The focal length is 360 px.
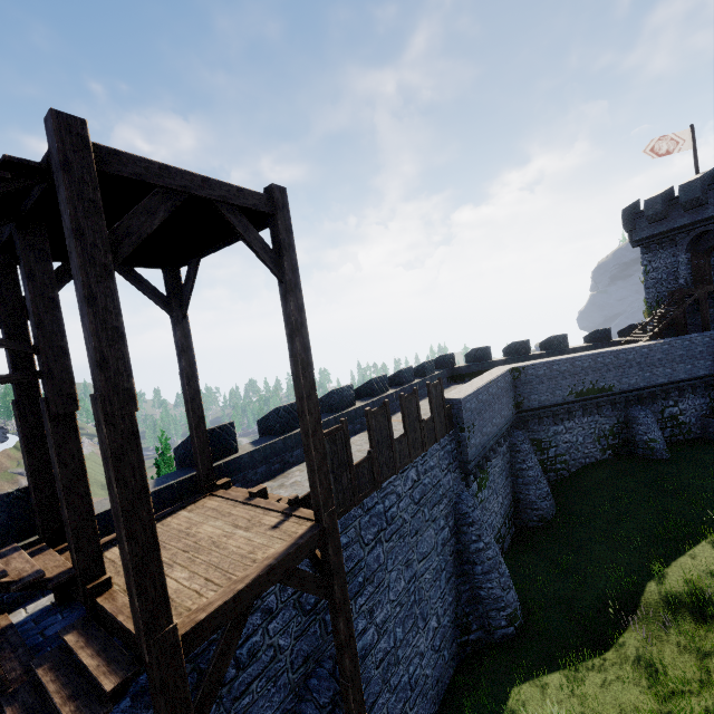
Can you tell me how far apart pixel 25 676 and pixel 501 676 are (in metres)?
13.2

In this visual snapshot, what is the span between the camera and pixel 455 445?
14.4 meters

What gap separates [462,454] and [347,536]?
283 inches

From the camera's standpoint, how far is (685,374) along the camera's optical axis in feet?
73.1

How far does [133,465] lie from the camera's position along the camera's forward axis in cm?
400

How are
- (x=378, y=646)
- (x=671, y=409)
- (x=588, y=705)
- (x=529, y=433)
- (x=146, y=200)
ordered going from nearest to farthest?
(x=146, y=200) < (x=378, y=646) < (x=588, y=705) < (x=529, y=433) < (x=671, y=409)

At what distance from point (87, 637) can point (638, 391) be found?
27144 millimetres

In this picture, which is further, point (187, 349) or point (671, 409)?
point (671, 409)

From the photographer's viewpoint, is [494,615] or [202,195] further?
[494,615]

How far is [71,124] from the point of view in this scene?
12.5 ft

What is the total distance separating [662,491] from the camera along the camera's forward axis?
59.3ft

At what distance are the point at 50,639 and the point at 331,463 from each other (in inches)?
212

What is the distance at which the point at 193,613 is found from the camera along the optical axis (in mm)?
4617

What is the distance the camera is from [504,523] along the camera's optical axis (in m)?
18.6

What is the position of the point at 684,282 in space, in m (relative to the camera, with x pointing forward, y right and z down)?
(26.05, 23.89, -5.41)

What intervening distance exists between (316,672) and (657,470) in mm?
21475

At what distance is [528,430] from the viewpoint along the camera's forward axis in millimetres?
21281

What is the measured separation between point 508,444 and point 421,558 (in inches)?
438

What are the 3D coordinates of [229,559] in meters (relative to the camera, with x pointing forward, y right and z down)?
(5.81, -2.08, 3.30)

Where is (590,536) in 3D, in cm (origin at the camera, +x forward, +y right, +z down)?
(1712, 1121, 859)

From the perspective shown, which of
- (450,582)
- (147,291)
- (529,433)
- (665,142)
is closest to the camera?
(147,291)

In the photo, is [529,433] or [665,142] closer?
[529,433]

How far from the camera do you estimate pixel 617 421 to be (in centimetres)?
2220
